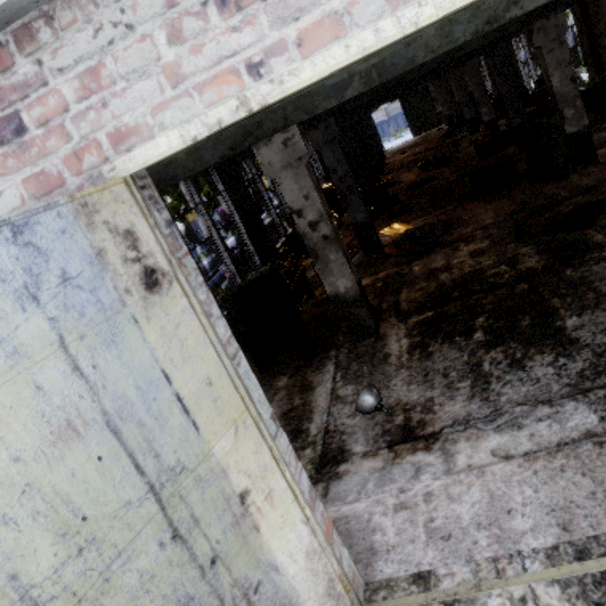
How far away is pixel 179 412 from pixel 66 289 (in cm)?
98

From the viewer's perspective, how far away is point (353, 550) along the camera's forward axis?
4912 mm

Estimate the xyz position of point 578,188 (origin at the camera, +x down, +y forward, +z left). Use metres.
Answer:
(-2.71, 12.03, -6.55)

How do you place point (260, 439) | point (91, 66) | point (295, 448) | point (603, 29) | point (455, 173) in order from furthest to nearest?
point (455, 173) > point (603, 29) > point (295, 448) > point (260, 439) > point (91, 66)

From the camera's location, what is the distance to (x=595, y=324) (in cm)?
658

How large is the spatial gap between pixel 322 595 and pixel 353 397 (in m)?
3.92

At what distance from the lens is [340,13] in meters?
2.70

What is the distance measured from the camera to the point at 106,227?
117 inches

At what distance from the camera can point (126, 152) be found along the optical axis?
3154 mm

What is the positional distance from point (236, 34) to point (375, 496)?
4.58 meters

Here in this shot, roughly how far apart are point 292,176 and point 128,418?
20.7 ft

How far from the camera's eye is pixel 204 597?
300 centimetres

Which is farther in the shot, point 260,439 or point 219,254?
point 219,254

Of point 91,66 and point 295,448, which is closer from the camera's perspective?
point 91,66

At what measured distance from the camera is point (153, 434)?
9.65 ft

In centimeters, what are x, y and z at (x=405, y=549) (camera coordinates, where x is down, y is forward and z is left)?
(224, 465, -94)

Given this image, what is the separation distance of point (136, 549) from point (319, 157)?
30.6 metres

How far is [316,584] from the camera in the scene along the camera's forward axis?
3.79m

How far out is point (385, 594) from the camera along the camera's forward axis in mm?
4325

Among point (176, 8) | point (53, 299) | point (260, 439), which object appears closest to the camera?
point (53, 299)

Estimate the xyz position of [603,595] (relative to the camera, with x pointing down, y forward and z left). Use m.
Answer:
(2.06, 3.60, -2.12)

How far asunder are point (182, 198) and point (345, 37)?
21168 millimetres
